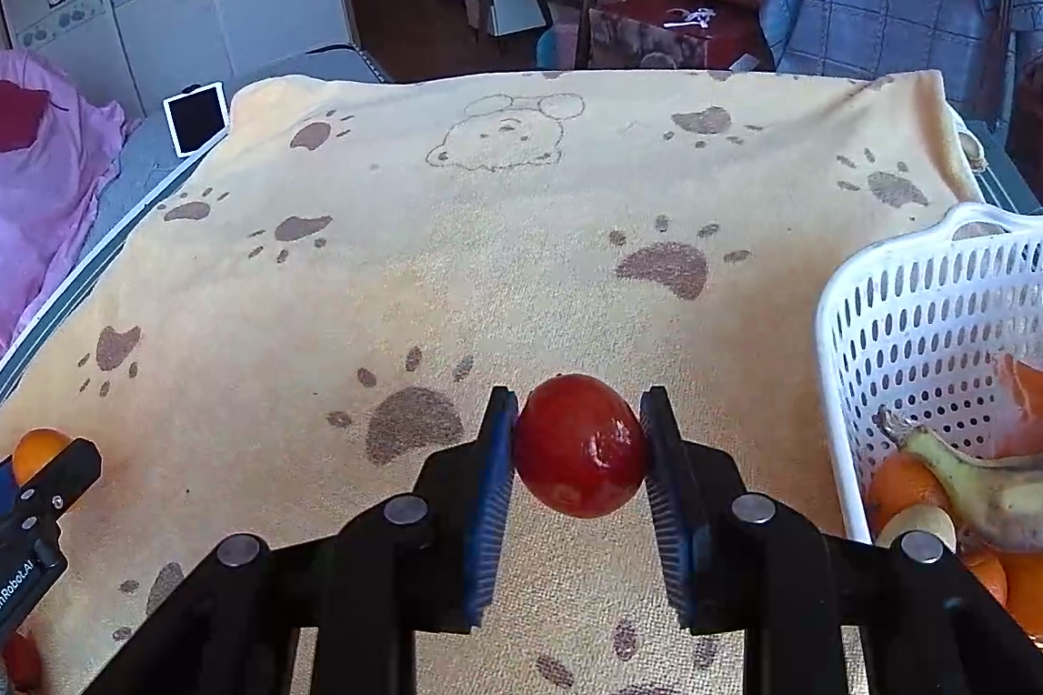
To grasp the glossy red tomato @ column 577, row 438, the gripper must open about 2.9 cm.
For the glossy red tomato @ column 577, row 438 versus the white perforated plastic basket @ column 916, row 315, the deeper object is the white perforated plastic basket.
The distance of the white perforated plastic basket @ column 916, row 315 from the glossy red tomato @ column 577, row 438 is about 16.3 cm.
